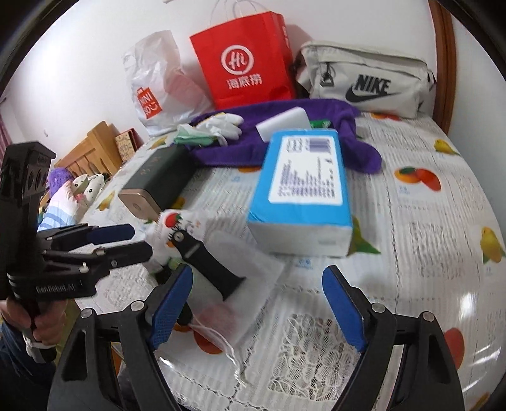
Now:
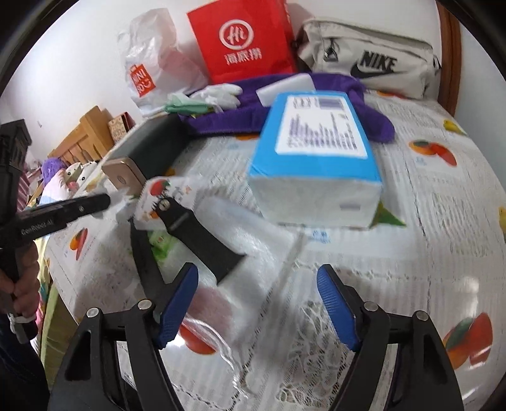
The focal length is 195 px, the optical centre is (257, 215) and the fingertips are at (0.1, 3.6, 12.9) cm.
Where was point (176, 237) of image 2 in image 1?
[190, 264]
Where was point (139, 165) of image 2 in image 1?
[153, 195]
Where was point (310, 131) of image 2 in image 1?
[298, 179]
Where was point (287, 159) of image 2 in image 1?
[277, 207]
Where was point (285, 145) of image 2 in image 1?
[276, 195]
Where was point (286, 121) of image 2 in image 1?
[279, 167]
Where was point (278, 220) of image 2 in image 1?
[272, 250]
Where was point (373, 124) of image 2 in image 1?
[361, 156]
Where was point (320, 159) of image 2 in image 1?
[303, 207]
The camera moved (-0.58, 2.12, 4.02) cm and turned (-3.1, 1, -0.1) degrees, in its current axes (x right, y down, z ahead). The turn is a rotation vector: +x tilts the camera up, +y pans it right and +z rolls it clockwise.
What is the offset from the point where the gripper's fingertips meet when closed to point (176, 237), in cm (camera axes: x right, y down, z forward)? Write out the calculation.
Same point in image 1: (190, 264)
Lens distortion: too large to triangulate
Estimated depth ≈ 14.9 cm
Right of the camera ≈ -6.6 cm
Down from the camera ≈ 1.8 cm
Offset = (right, down, depth) - fingertips = (-6.6, 1.8, 14.9) - (0.1, 3.6, 12.9) = (-6.7, -1.8, 2.0) cm
Between the fingers? no
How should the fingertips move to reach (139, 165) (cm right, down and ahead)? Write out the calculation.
Same point in image 1: (153, 195)
Lens distortion: too large to triangulate
Estimated depth ≈ 20.4 cm
Right of the camera ≈ -14.5 cm
Down from the camera ≈ -6.2 cm
Offset = (right, down, depth) - fingertips = (-14.5, -6.2, 20.4) - (0.1, 3.6, 12.9) = (-14.6, -9.8, 7.5) cm
Between the fingers? no
